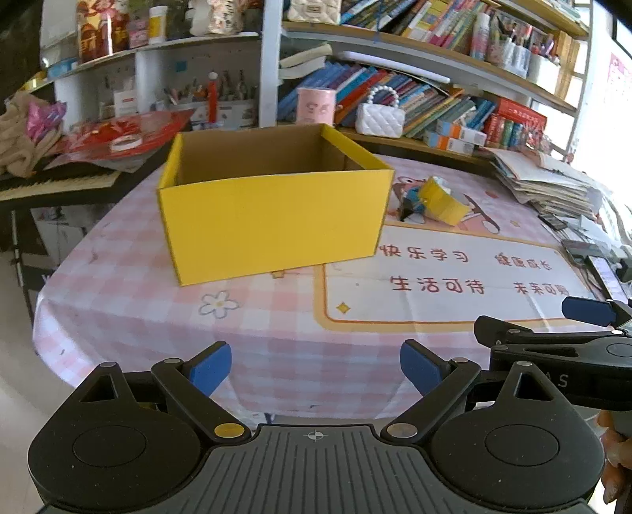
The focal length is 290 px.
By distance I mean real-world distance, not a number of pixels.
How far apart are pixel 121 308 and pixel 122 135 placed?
56.1cm

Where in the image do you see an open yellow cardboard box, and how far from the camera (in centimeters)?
(273,218), 28.6 centimeters

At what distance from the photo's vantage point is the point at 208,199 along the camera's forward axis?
0.249 m

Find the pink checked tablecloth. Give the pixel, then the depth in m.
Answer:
(130,316), 0.262 m

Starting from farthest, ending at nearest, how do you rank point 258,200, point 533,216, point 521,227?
1. point 533,216
2. point 521,227
3. point 258,200

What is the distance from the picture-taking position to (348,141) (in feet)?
1.234

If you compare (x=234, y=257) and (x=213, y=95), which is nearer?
(x=234, y=257)

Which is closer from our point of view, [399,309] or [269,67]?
[399,309]

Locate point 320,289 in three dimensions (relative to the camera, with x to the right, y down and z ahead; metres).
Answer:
(0.003, 0.017, 0.321)

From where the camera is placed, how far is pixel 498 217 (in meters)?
0.528

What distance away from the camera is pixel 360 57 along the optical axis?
1.954ft

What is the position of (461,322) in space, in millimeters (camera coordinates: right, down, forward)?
(162, 56, 300)

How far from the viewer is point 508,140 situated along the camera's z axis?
30.83 inches

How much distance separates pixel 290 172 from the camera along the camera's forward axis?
1.562ft

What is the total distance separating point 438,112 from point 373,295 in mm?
678

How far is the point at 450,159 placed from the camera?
0.747 metres

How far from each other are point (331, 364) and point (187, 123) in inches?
27.75

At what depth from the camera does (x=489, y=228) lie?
1.573 feet

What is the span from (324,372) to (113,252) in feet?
1.045

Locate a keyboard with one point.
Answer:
(55,184)
